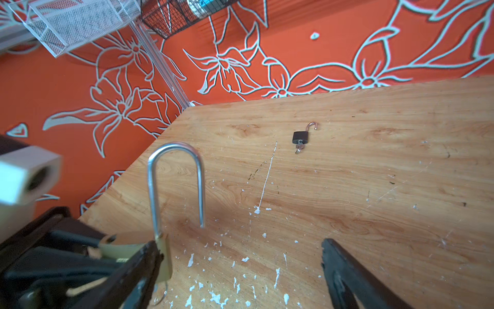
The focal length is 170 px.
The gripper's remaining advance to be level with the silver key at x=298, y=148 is 27.3 cm.
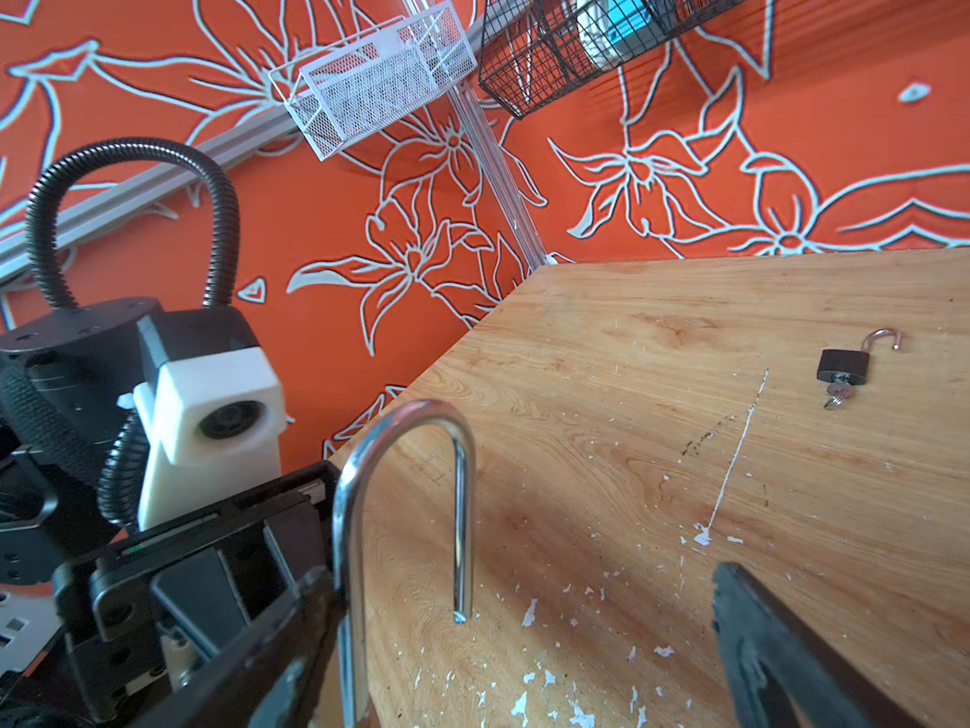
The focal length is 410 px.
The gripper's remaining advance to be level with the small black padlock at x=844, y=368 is 22.8 cm.
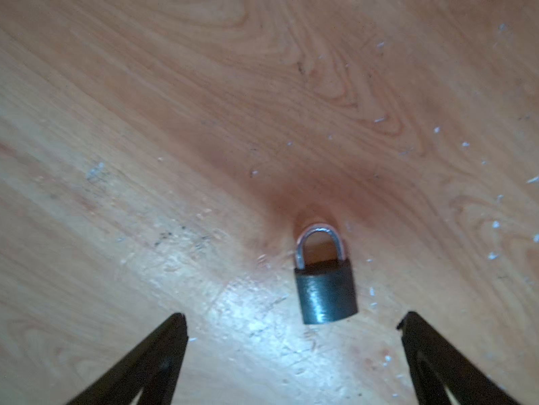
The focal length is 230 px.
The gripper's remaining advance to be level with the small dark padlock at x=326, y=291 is 2.5 cm.
